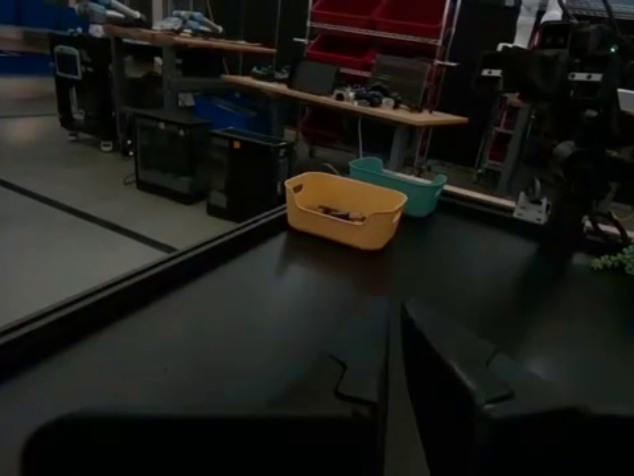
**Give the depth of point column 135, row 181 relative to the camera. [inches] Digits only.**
124.8

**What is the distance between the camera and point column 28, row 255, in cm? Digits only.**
210.6

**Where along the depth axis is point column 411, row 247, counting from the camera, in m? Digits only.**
0.566

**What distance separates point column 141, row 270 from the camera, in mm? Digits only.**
419

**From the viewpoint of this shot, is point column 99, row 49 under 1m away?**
no

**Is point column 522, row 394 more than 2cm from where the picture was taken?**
yes

